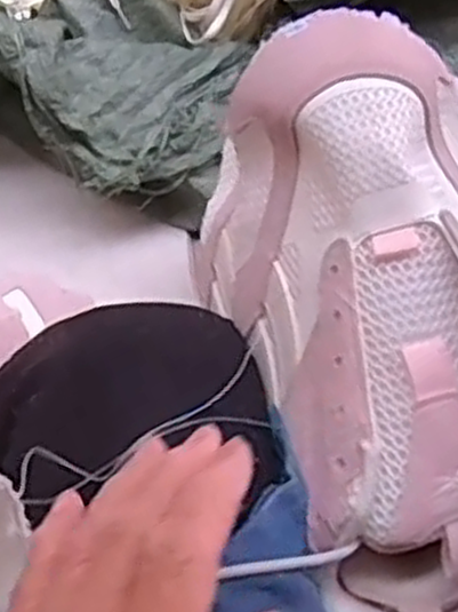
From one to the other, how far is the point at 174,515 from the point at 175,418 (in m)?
0.06

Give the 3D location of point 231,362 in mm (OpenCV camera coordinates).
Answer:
(1, 20, 334)

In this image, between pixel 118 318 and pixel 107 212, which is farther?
pixel 107 212

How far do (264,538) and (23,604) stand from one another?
8.7cm

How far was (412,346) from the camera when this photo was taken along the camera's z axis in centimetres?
32.1

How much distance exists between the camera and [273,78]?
13.00 inches

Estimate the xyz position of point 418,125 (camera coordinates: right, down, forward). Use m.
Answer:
(0.070, -0.067, 0.331)

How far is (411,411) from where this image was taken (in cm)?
32.1

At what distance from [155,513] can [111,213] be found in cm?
54.7

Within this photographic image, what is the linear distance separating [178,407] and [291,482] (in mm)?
48

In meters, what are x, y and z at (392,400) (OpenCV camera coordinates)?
(0.056, 0.032, 0.321)

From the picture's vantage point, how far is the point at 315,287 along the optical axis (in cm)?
33.5

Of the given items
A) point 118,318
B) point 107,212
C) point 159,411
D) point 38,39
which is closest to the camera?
point 159,411

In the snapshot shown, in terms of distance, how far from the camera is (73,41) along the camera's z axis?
2.405ft

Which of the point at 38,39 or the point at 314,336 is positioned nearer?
the point at 314,336

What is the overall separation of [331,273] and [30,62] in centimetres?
43.9

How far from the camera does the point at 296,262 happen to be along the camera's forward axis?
34.3 centimetres

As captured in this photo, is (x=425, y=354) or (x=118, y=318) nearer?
(x=425, y=354)

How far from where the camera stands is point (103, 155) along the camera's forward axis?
2.389 feet

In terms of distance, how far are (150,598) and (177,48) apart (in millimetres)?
606

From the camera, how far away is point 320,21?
334 millimetres

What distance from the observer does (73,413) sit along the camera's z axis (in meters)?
0.33

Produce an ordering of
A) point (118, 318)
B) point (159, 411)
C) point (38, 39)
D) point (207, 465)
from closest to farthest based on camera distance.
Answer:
point (207, 465)
point (159, 411)
point (118, 318)
point (38, 39)
